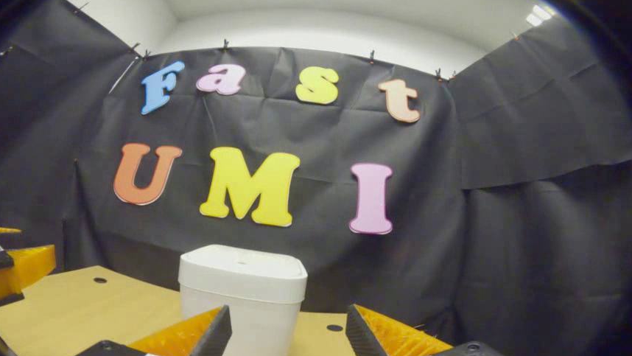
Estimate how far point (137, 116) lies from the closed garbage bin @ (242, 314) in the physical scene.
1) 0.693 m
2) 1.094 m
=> 2) 1.094 m
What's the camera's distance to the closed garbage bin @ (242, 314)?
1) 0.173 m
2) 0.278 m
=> 2) 0.278 m
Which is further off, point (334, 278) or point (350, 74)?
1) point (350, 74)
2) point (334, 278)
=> 1) point (350, 74)
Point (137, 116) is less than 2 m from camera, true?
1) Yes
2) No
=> 1) Yes
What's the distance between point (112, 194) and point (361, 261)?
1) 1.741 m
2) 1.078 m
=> 2) 1.078 m
